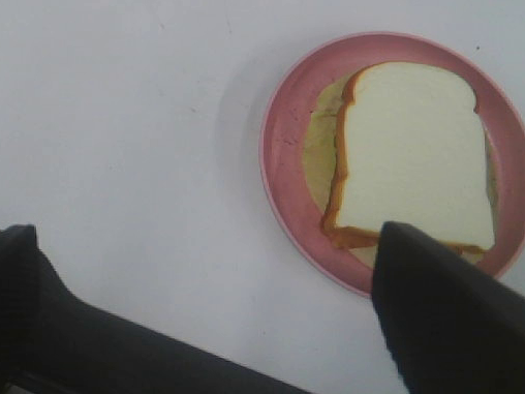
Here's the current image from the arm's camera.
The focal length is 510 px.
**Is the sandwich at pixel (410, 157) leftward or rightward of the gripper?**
right

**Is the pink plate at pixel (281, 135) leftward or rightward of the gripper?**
right

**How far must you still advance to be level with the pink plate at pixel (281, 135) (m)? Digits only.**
0.28

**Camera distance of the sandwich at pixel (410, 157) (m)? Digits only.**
0.37

